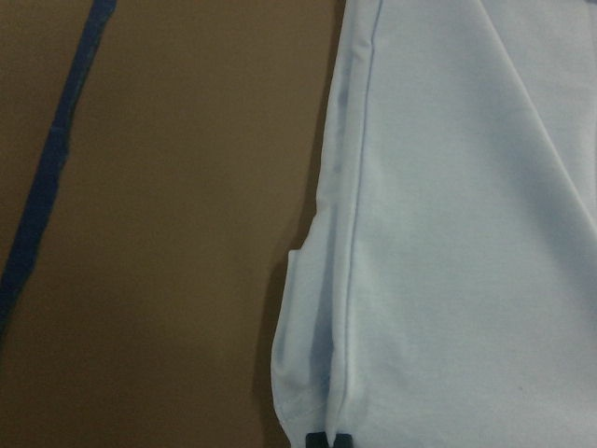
For the spot at 214,417 and the spot at 196,76, whose distance to the camera is larger? Answer in a sentence.
Out of the spot at 214,417 and the spot at 196,76, the one further from the camera is the spot at 196,76.

Please give distance of the spot at 174,179 from the spot at 541,20. Measure in inches. Round it. Answer in a sentence.
The straight-line distance between the spot at 174,179 and the spot at 541,20 is 9in.

Is it the spot at 221,238 or the spot at 541,20 that's farther from the camera? Answer in a sentence.
Between the spot at 221,238 and the spot at 541,20, the one lying at greater depth is the spot at 541,20.

Where along the depth axis is the spot at 315,245, counting from the camera? Measure in inches. Round it. Answer in a sentence.
Along the camera's viewing axis, the spot at 315,245 is 7in out.

The spot at 503,291: more than 10in from the lens or not? (yes/no)
No

what is distance of the spot at 174,179 to the camera
Measure in inches. Round it. Answer in a sentence.
In this image, the depth of the spot at 174,179 is roughly 7in.

What's the distance between the spot at 214,417 and the spot at 221,238? Measure in inches. Round it. Answer in a sentence.
The distance of the spot at 214,417 from the spot at 221,238 is about 3in.

